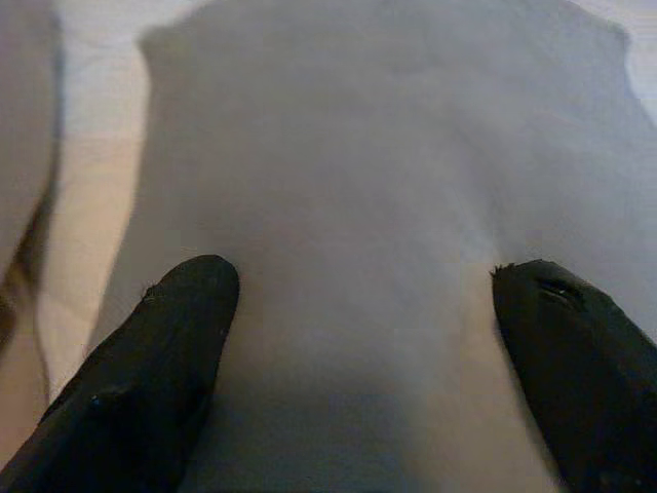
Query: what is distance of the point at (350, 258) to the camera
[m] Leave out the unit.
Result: 0.104
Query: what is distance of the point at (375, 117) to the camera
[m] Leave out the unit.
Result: 0.128
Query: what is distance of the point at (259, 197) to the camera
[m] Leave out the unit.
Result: 0.116
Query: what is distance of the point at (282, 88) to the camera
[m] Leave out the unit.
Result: 0.140
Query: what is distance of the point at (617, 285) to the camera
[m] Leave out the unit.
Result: 0.105
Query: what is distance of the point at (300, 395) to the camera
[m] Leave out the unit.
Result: 0.086
